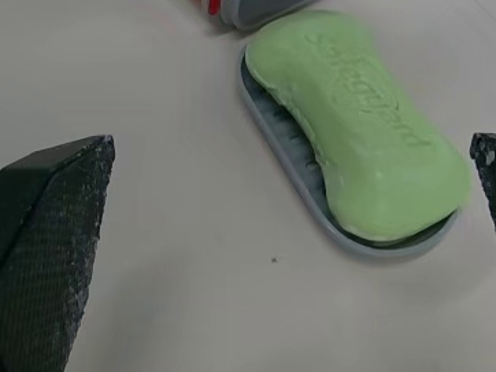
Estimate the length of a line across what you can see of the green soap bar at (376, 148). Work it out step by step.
Real span ≈ 8.9 cm
Edge pixels: (297, 14), (424, 229)
Span in pixels = √((424 − 297)² + (229 − 14)²) = 250 px
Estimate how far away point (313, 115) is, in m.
0.183
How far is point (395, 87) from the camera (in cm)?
18.8
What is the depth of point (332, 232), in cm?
17.1
